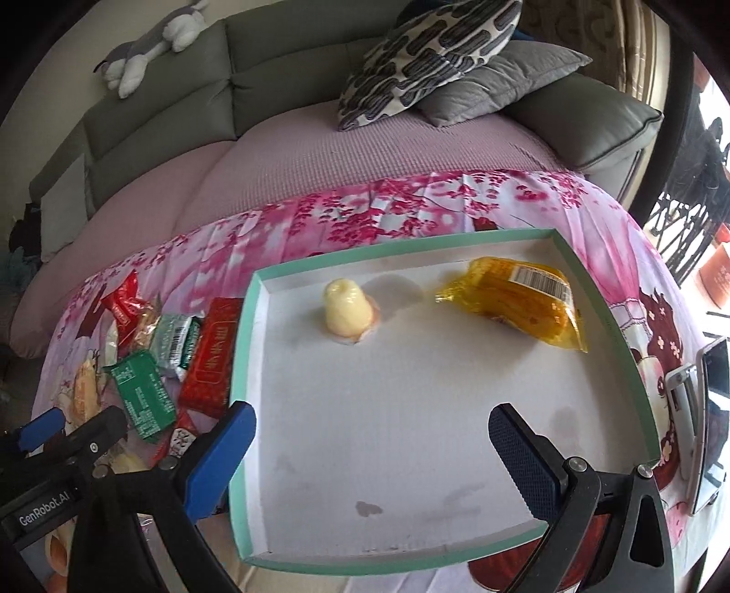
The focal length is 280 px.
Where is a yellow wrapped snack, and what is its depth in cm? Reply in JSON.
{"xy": [520, 301], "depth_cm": 17.3}
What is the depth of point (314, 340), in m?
0.22
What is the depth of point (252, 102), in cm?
62.5
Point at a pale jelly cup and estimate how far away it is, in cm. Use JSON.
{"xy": [347, 310], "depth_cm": 19.9}
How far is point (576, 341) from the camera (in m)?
0.16
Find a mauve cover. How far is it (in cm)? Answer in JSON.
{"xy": [320, 151], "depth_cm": 39.5}
